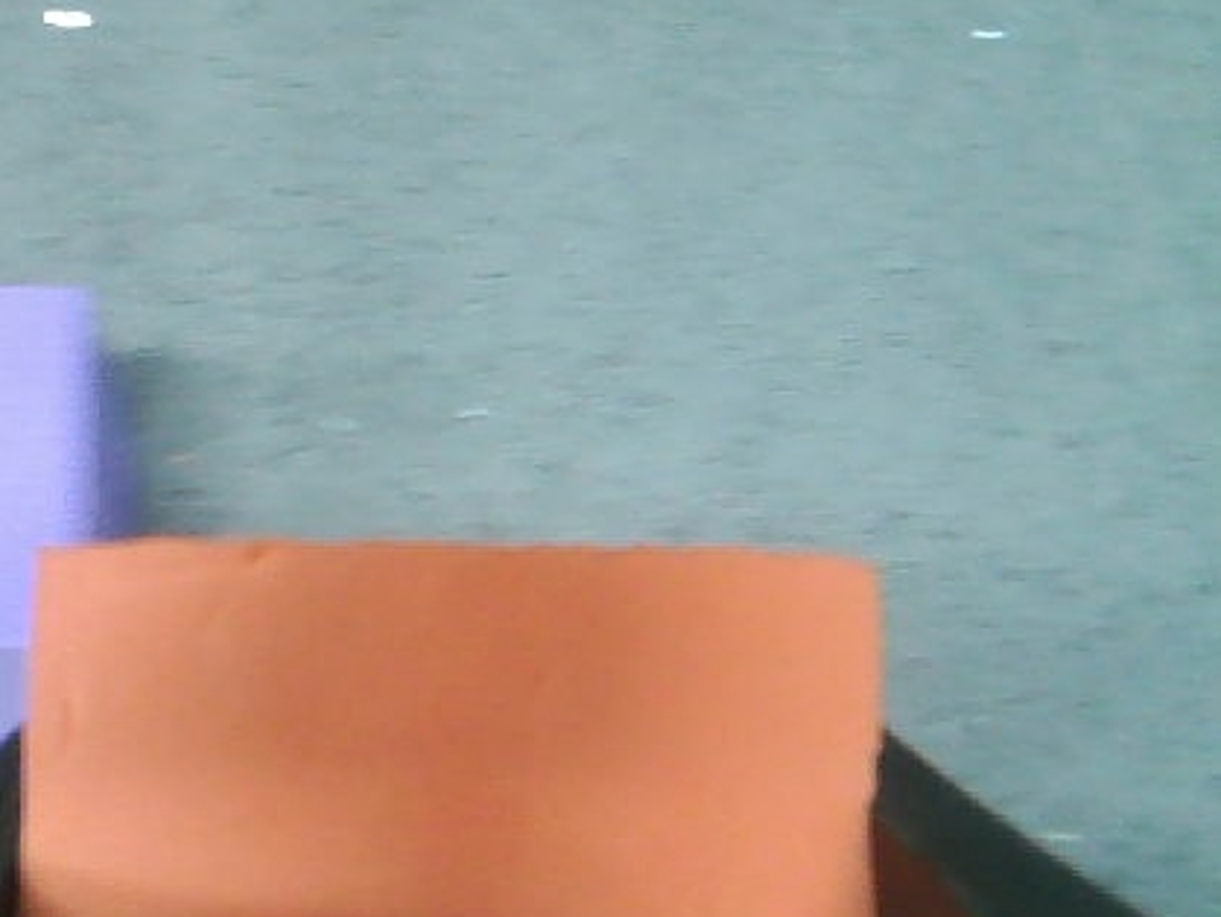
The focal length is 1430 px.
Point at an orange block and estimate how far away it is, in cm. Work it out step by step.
Location: (451, 912)
Edge pixels: (21, 887), (871, 887)
Size in the image = 871 - 21 = 850 px
Actual size: about 5.5 cm
Distance = focal length * actual size / size in the image = 1430 * 5.5 / 850 = 9.3 cm
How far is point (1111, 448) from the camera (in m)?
0.31
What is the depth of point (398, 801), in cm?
9.2
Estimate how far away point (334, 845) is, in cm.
9.1
